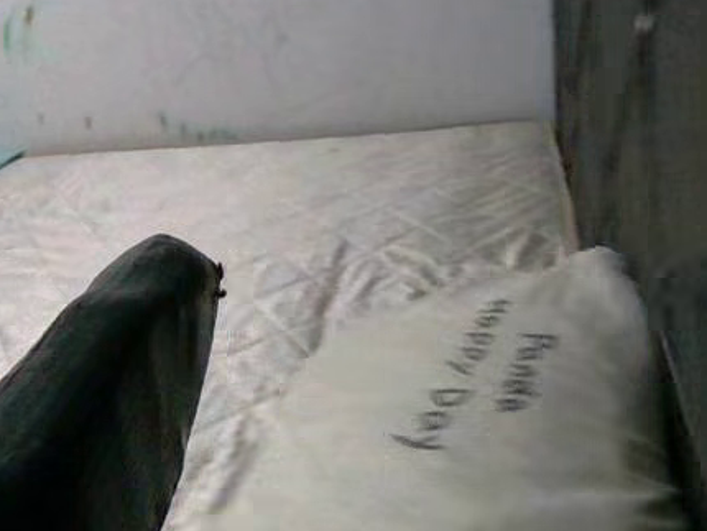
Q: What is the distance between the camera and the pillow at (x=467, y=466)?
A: 0.363 m
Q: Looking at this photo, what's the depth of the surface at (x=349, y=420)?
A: 0.429 m
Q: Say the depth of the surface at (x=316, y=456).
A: 0.412 m
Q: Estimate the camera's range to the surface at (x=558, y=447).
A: 0.370 m
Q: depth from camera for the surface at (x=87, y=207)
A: 1.251 m
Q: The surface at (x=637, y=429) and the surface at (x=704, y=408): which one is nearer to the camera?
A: The surface at (x=704, y=408)
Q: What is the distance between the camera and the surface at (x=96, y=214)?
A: 1.214 m
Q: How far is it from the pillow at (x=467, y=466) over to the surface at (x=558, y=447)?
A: 0.053 m
